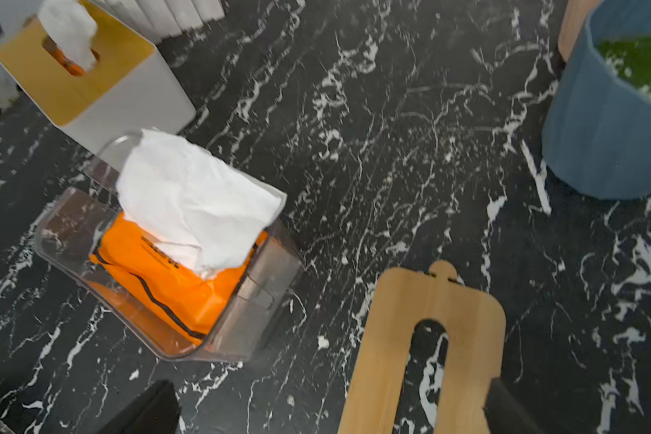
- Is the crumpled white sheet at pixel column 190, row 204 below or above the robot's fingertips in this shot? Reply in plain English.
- The crumpled white sheet at pixel column 190, row 204 appears above the robot's fingertips in the shot.
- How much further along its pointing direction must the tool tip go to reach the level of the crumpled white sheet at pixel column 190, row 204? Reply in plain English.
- The approach-axis offset between the TCP and the crumpled white sheet at pixel column 190, row 204 is 15.6 centimetres.
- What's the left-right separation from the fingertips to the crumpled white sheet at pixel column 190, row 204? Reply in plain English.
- Compared with the fingertips, the crumpled white sheet at pixel column 190, row 204 sits off to the side by 10.9 centimetres to the left.
